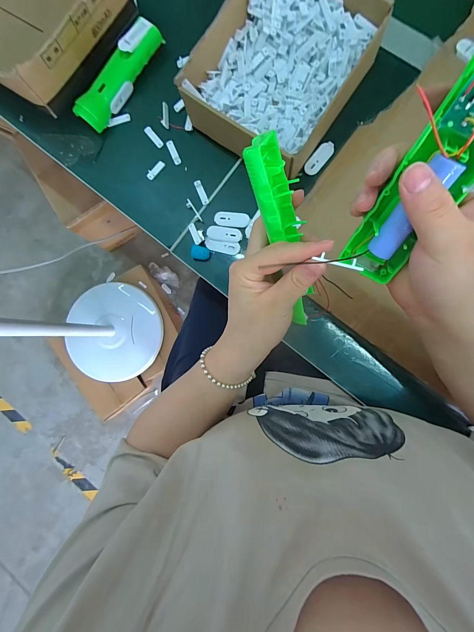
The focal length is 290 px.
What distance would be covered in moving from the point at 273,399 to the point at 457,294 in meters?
0.247

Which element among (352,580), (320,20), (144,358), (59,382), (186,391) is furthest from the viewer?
(59,382)

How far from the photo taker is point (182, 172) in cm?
42.1

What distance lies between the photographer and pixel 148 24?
400mm

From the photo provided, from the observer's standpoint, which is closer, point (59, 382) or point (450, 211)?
point (450, 211)

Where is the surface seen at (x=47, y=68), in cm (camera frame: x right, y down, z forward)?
(-24.0, -31.5, 37.0)

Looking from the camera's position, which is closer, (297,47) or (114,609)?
(114,609)

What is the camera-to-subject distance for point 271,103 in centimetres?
40.0

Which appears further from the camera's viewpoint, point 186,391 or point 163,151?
point 163,151

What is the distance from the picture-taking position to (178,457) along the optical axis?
28.0 centimetres

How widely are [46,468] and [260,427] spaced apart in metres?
1.357

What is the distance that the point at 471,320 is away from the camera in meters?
0.197

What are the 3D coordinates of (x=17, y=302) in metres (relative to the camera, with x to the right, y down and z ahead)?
(-0.956, -0.060, 1.267)

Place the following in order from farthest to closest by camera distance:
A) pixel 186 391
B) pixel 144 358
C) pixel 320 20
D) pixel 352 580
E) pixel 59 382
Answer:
pixel 59 382, pixel 144 358, pixel 320 20, pixel 186 391, pixel 352 580

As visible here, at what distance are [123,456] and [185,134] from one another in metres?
0.438

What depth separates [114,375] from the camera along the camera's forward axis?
3.419 feet

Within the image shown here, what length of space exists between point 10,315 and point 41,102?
3.792 ft

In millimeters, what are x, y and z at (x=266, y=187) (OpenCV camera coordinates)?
(21, -91, 206)

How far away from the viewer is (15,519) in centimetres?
124.8

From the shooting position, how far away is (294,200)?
25.1cm

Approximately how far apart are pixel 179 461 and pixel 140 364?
0.844 m

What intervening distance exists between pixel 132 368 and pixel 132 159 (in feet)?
2.587

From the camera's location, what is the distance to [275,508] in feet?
0.699
